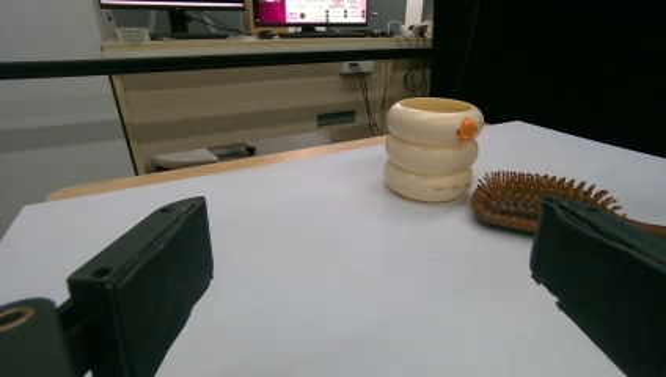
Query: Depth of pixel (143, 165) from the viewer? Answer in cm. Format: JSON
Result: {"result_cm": 138.0}
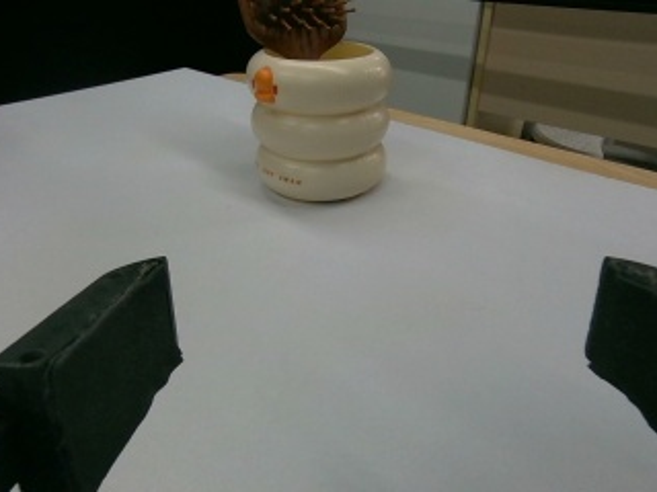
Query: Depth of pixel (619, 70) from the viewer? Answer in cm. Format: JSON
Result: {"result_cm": 118.7}
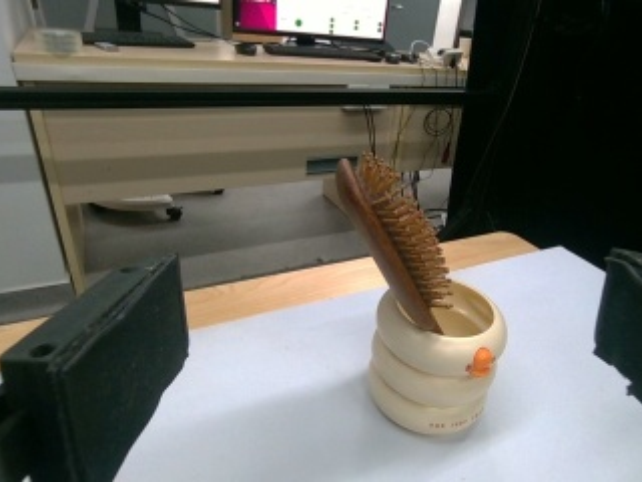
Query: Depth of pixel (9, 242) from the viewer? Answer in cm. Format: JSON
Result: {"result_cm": 129.4}
